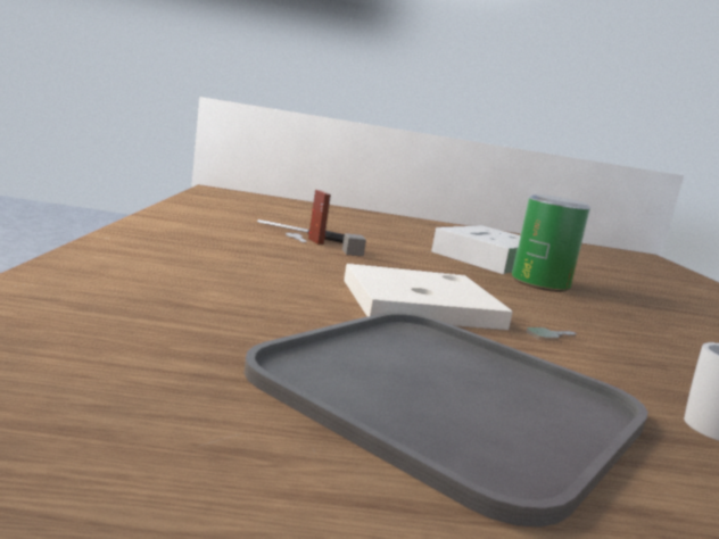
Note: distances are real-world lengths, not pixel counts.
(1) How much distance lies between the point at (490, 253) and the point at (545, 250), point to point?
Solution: ~93 millimeters
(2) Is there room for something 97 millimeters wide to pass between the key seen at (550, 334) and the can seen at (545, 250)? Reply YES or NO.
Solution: YES
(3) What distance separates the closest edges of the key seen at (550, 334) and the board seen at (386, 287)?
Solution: ~17 millimeters
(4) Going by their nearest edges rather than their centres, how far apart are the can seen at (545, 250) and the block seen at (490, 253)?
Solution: ~12 millimeters
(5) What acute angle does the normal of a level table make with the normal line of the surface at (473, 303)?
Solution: ~1°
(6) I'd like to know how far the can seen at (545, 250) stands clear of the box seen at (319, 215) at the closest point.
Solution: ~245 millimeters
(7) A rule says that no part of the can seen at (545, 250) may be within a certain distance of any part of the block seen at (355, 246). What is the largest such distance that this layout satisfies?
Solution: ~190 millimeters
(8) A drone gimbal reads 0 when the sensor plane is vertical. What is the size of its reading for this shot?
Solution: ~14°
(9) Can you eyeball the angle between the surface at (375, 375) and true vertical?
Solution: ~90°
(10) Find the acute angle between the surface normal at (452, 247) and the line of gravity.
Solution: ~90°
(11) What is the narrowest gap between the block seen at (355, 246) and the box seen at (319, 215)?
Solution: ~30 millimeters
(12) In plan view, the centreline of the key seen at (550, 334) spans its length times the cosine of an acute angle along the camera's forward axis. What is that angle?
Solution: ~67°
